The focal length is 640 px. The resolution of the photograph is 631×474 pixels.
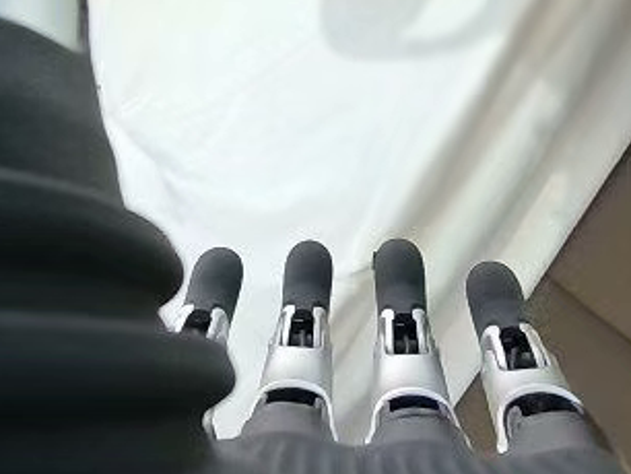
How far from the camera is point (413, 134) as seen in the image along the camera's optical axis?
0.386 m

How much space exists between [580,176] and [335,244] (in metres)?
0.173

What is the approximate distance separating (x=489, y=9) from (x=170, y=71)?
0.334m

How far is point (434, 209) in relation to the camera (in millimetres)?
402

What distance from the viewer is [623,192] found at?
17.23 inches

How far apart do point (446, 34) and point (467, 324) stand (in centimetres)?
19.7

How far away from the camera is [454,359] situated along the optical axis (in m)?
0.466

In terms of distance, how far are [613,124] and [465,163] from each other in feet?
0.367

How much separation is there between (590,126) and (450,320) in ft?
0.520

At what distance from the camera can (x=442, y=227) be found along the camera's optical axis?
0.411 meters

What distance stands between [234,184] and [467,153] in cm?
18.4

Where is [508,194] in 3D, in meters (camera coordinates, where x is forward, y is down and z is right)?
(0.418, -0.029, 0.125)

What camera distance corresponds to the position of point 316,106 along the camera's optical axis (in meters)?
0.443

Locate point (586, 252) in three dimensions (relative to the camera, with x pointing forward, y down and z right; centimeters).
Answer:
(44.9, 0.8, 18.5)

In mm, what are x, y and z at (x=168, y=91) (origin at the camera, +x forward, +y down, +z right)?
(588, -137, -138)

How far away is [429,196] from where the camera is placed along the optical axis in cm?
39.6

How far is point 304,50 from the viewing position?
1.522 ft

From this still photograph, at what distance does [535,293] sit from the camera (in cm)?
46.8
